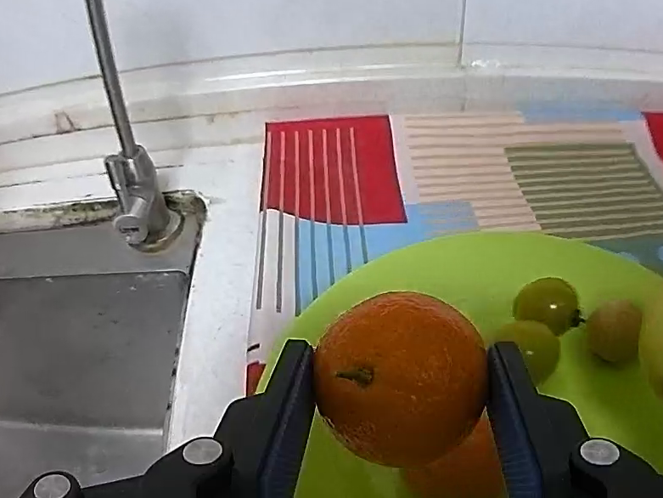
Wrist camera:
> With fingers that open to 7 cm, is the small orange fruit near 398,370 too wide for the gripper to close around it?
No
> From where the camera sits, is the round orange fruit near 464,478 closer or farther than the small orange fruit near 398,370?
Farther
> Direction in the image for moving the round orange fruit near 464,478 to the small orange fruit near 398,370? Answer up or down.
Up
